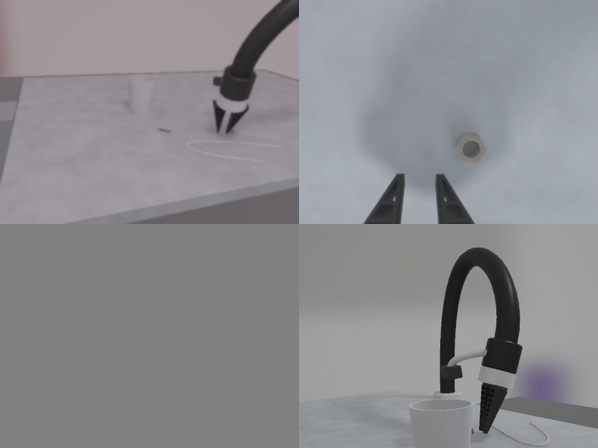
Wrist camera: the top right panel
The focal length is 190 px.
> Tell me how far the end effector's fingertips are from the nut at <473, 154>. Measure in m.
0.035 metres
